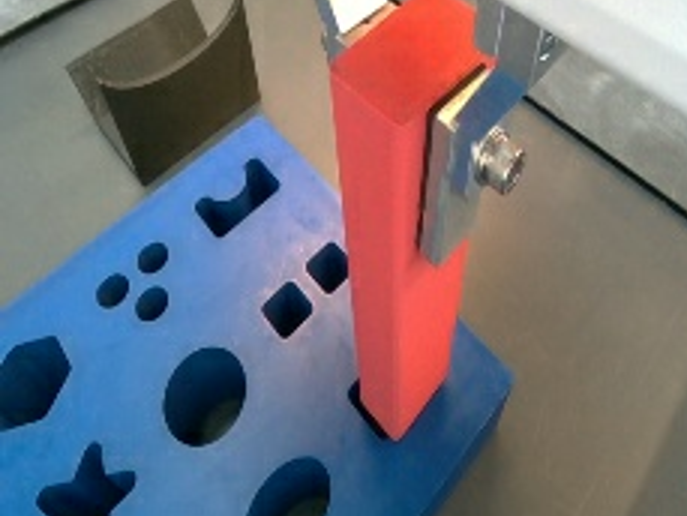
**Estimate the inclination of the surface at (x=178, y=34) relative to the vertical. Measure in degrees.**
approx. 35°

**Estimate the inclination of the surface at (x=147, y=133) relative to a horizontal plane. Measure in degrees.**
approx. 89°

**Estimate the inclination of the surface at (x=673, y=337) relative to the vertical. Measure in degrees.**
approx. 90°

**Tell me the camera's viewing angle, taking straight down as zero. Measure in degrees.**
approx. 39°

